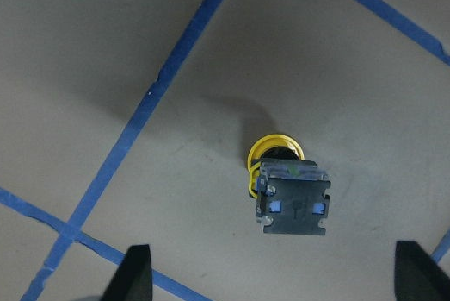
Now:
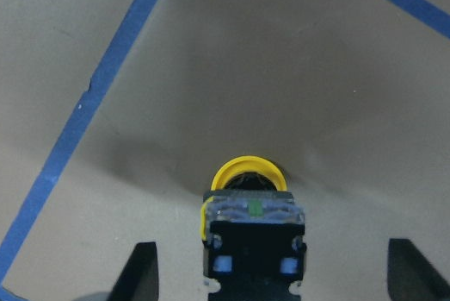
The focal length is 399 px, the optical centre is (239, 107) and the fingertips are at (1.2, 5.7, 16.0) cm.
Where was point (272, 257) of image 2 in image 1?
[307, 202]
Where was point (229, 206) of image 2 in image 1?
[275, 169]
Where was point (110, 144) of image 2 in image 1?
[171, 123]
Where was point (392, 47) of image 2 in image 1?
[386, 56]
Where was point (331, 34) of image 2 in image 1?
[342, 45]
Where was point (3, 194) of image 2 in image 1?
[86, 160]
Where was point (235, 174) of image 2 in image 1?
[269, 147]
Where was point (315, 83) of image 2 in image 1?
[328, 81]
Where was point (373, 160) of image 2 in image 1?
[367, 140]
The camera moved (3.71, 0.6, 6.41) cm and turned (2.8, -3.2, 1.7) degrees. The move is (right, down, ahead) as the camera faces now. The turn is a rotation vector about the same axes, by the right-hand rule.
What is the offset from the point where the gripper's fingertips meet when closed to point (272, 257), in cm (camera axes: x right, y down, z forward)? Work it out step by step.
Same point in image 1: (307, 202)
Lens distortion: small
Without the rotation = (307, 202) rotated by (-2.8, 3.2, -1.7) degrees = (334, 222)
Parallax in x = 334 - 272 = 62 px
Pixels from centre = 334 - 239 = 95 px
Depth = (focal length * move right - pixels from centre * move ahead) / parallax = (399 * 3.71 - 95 * 6.41) / 62 = (1480.29 - 608.95) / 62 = 871.34 / 62 = 14.1 cm
Right of the camera = (x - centre x) * depth / focal length = (272 - 239) * 14.1 / 399 = 1.2 cm
Down from the camera = (y - centre y) * depth / focal length = (257 - 107) * 14.1 / 399 = 5.3 cm
Offset = (right, down, depth) - fingertips = (1.2, 5.3, 14.1) - (1.2, 5.7, 16.0) = (0.0, -0.4, -1.9) cm
Between the fingers? yes
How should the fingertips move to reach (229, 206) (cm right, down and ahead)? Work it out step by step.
Same point in image 1: (275, 169)
Lens distortion: small
Without the rotation = (275, 169) rotated by (-2.8, 3.2, -1.7) degrees = (300, 188)
Parallax in x = 300 - 229 = 71 px
Pixels from centre = 300 - 239 = 61 px
Depth = (focal length * move right - pixels from centre * move ahead) / parallax = (399 * 3.71 - 61 * 6.41) / 71 = (1480.29 - 391.01) / 71 = 1089.28 / 71 = 15.3 cm
Right of the camera = (x - centre x) * depth / focal length = (229 - 239) * 15.3 / 399 = -0.4 cm
Down from the camera = (y - centre y) * depth / focal length = (206 - 107) * 15.3 / 399 = 3.8 cm
Offset = (right, down, depth) - fingertips = (-0.4, 3.8, 15.3) - (1.2, 5.7, 16.0) = (-1.6, -1.9, -0.7) cm
Between the fingers? no
